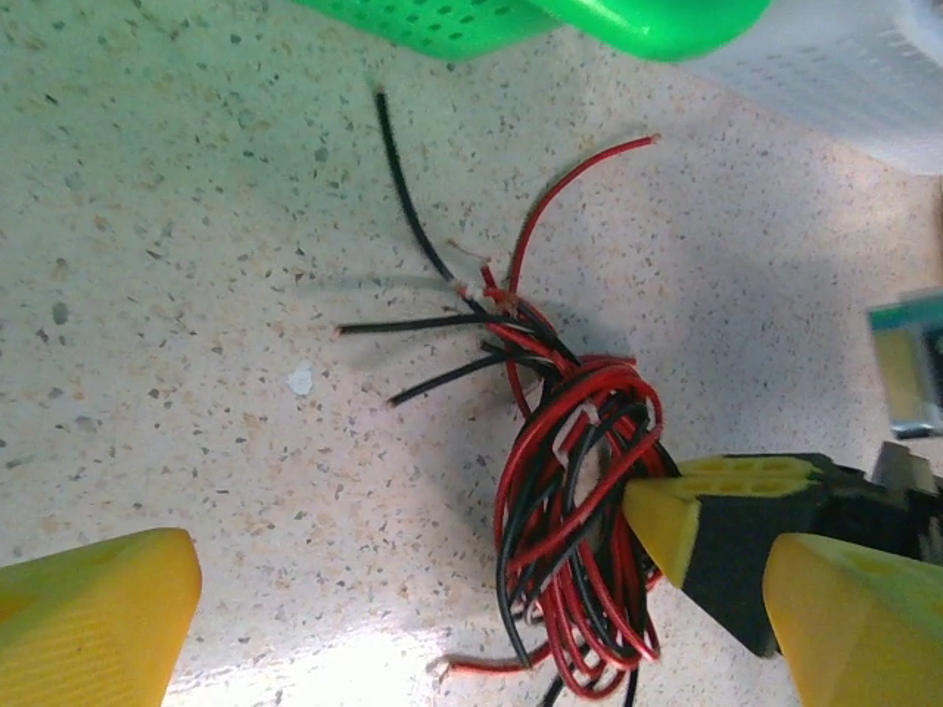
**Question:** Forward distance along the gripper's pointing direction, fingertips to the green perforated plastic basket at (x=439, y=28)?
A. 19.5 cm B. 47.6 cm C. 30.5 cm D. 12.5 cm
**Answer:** D

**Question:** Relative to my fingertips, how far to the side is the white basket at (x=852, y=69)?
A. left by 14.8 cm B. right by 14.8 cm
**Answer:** B

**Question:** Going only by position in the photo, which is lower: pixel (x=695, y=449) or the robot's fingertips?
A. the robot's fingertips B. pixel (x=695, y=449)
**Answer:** A

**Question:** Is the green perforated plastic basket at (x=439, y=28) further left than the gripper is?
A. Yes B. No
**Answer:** A

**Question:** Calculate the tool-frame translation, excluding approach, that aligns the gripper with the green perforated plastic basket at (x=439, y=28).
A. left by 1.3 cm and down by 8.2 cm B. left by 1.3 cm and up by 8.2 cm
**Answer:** B

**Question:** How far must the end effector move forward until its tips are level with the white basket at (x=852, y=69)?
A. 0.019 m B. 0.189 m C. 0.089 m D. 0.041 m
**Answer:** B

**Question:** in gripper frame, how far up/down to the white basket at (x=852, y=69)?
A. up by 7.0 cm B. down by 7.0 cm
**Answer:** A

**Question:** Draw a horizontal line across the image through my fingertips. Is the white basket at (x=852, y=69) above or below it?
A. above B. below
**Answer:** A

